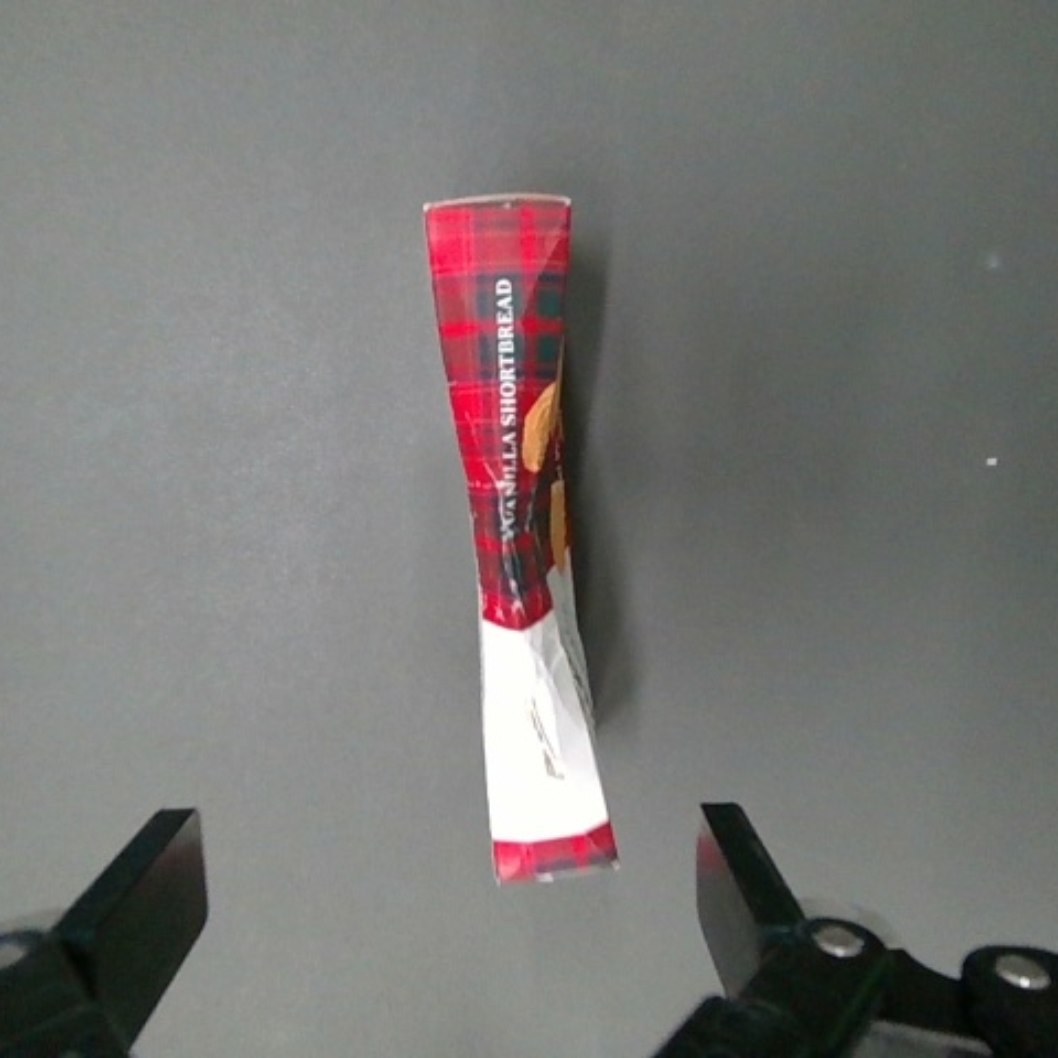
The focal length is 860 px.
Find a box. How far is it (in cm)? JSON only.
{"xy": [523, 552], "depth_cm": 25.6}
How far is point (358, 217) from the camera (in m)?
0.332
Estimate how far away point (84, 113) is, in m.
0.318
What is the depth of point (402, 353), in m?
0.344
